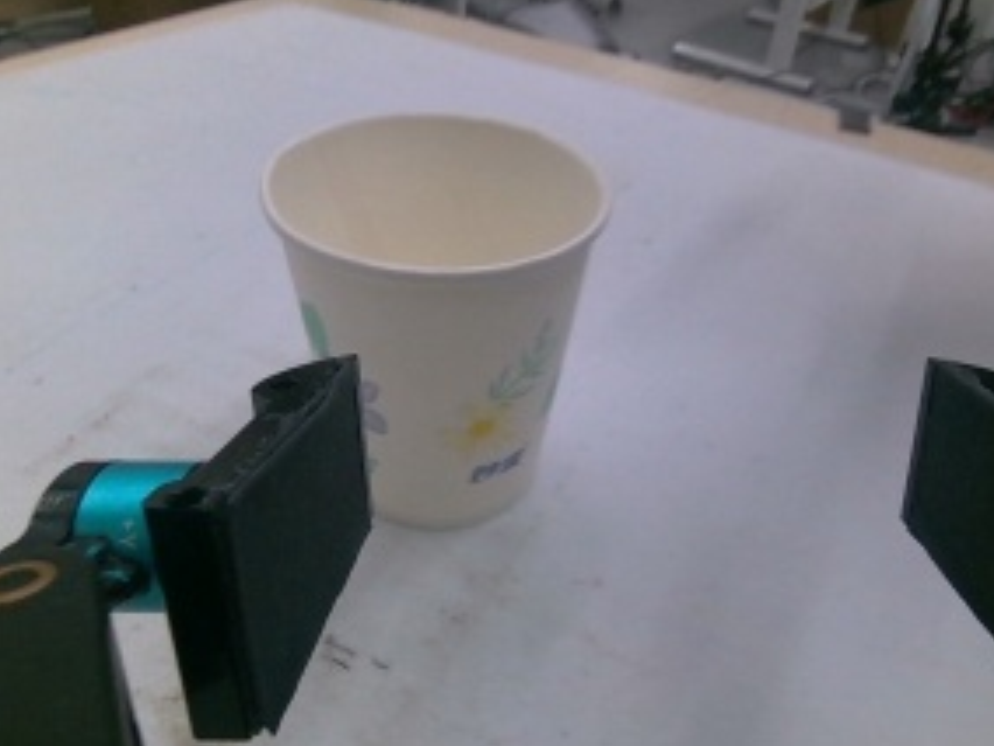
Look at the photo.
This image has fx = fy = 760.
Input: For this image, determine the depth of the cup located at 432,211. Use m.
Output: roughly 0.191 m
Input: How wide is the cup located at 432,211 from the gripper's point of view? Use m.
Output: roughly 0.059 m
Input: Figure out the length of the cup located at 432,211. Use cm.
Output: roughly 9.5 cm
